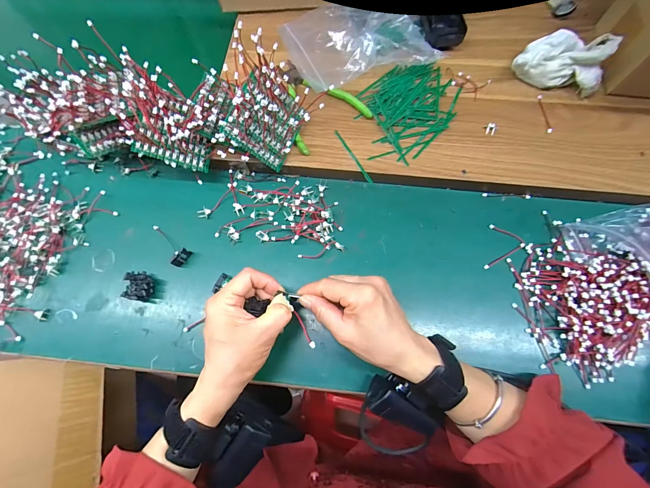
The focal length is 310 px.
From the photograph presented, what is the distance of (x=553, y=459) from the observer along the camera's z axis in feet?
0.843

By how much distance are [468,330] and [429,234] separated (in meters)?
0.120

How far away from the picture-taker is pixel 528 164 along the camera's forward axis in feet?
1.246

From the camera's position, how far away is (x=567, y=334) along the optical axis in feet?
1.099

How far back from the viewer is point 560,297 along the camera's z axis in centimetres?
35.2

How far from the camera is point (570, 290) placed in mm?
349

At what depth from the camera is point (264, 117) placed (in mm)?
353

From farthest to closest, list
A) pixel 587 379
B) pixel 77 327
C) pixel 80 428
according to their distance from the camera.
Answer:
pixel 80 428 > pixel 77 327 > pixel 587 379

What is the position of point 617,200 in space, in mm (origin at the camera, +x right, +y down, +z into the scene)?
(362, -54, 381)

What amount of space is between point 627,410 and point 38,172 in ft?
2.543

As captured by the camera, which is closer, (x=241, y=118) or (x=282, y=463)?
(x=241, y=118)

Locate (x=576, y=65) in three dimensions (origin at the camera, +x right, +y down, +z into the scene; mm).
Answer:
(308, -219, 378)

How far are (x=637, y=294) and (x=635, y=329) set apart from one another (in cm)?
3.8

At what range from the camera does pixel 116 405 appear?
21.22 inches

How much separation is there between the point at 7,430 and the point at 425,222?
570mm

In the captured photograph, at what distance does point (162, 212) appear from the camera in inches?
15.87

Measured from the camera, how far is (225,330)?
0.264 metres

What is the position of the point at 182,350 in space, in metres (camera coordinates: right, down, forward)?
(-0.162, 0.121, 0.350)

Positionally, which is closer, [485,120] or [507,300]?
[507,300]

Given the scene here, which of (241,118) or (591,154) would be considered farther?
(591,154)

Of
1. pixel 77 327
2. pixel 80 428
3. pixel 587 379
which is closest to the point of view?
pixel 587 379

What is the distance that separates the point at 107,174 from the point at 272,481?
488mm

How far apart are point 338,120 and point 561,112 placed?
288 millimetres
